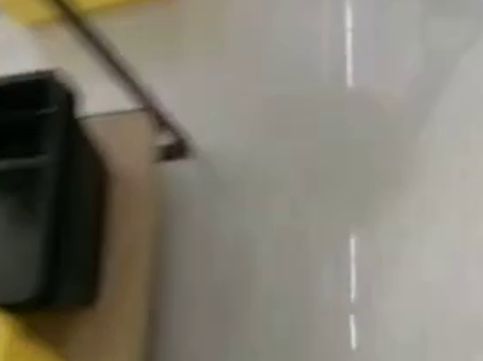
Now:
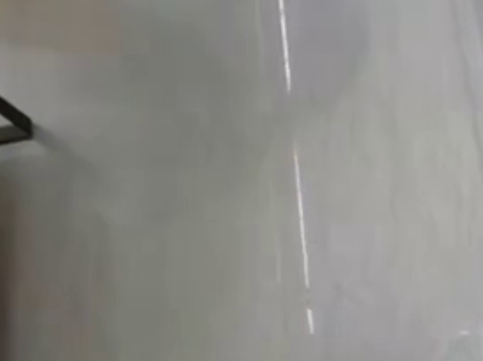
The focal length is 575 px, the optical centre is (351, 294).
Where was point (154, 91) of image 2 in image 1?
[308, 121]
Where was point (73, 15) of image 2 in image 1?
[233, 44]
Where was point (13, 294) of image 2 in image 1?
[167, 302]
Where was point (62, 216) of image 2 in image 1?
[216, 233]
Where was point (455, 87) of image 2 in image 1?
out of view
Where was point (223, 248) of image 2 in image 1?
[370, 276]
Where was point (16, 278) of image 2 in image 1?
[171, 287]
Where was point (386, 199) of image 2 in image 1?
out of view
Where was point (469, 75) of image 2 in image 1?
out of view
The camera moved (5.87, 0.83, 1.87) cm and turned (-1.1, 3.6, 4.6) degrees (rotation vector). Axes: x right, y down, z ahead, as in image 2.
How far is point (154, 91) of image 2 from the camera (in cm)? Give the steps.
Match in image 1: (308, 121)
Lens distortion: small
Without the rotation = (308, 121) rotated by (1.1, -3.6, -4.6) degrees = (257, 113)
Shift in x = 257 - 154 = 103 px
Pixels from centre = 257 - 351 = -94 px
Depth = (focal length * move right - pixels from centre * move ahead) / shift = (575 * 5.87 - (-94) * 1.87) / 103 = (3375.25 - (-175.78)) / 103 = 3551.03 / 103 = 34.5 cm
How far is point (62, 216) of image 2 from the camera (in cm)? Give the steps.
Match in image 1: (216, 233)
Lens distortion: small
Without the rotation = (216, 233) rotated by (1.1, -3.6, -4.6) degrees = (172, 233)
Shift in x = 172 - 62 = 110 px
Pixels from centre = 172 - 351 = -179 px
Depth = (focal length * move right - pixels from centre * move ahead) / shift = (575 * 5.87 - (-179) * 1.87) / 110 = (3375.25 - (-334.73)) / 110 = 3709.98 / 110 = 33.7 cm
